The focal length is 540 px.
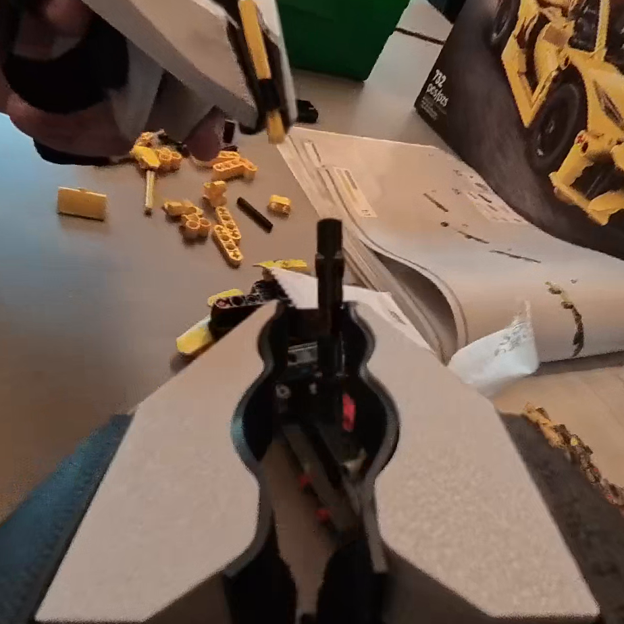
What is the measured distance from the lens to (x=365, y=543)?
0.690ft

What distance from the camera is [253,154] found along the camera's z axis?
41.8cm

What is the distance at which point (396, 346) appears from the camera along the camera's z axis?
11.3cm

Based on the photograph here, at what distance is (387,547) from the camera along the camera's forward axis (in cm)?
6.9

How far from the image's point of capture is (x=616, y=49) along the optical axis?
42.4 centimetres

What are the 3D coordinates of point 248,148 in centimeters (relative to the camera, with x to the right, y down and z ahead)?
(-4.7, -11.7, 42.1)

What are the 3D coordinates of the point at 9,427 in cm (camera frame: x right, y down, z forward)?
(-11.3, 4.5, 20.2)

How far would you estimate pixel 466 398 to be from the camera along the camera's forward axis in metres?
0.097

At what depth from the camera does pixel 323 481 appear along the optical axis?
8.55 inches

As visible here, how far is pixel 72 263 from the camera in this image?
275 millimetres

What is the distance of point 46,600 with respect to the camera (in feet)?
0.206

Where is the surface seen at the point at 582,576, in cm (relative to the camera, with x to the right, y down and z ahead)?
(3.4, 3.3, 6.4)
